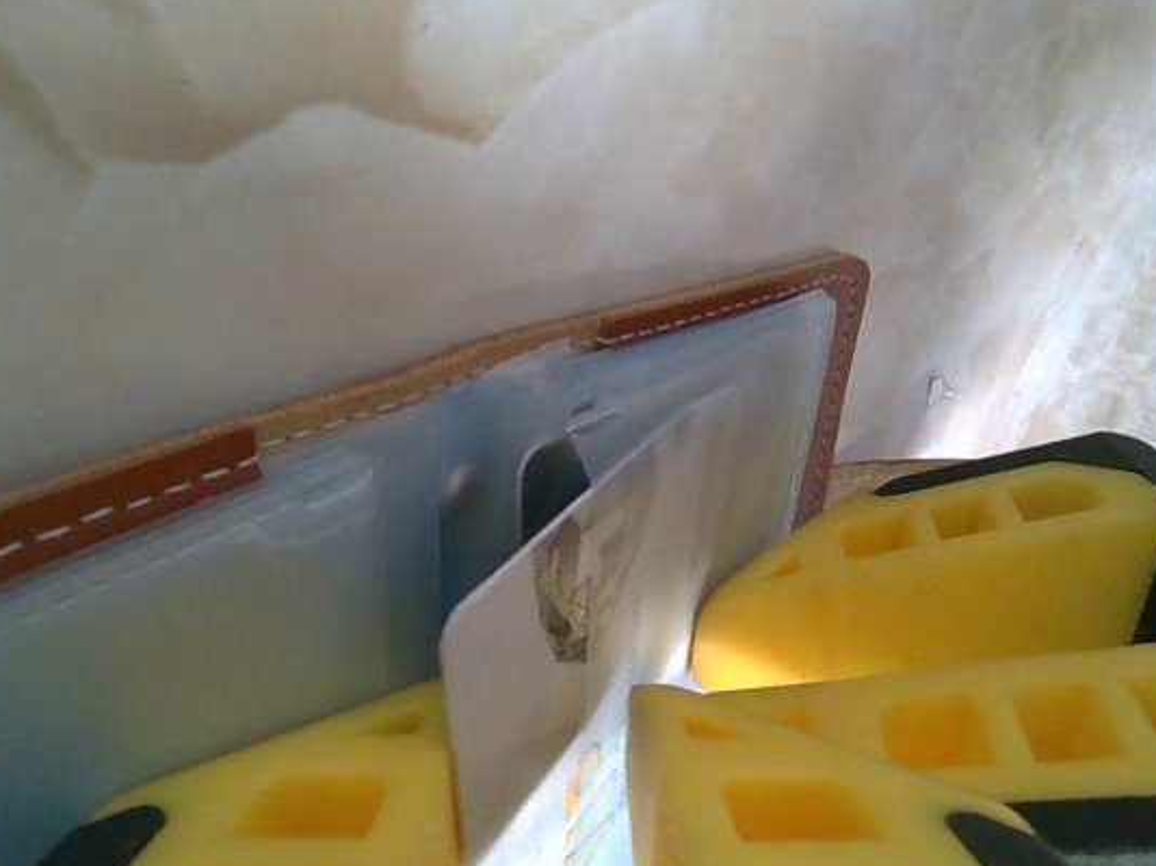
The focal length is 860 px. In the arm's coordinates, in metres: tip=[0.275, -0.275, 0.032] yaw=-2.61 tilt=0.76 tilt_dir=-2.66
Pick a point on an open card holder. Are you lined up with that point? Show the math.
Open card holder: at (68, 522)
Spot straight below the gripper: (555, 723)
Error right in the image ≈ -0.038 m
Error up in the image ≈ 0.038 m
Image right, in the arm's axes = (cos(yaw), sin(yaw)) = (cos(-2.61), sin(-2.61)) = (-0.862, -0.507)
Image up, in the arm's axes = (-sin(yaw), cos(yaw)) = (0.507, -0.862)
Move = error right * image right + error up * image up = -0.038 * (-0.862, -0.507) + 0.038 * (0.507, -0.862) = (0.052, -0.013) m
Target = tip + move = (0.275, -0.275) + (0.052, -0.013) = (0.327, -0.288) m
Distance to move = sqrt(0.052^2 + (-0.013)^2) = 0.054 m
Lined up (within 0.02 m)? 0.054 >= 0.02, so no
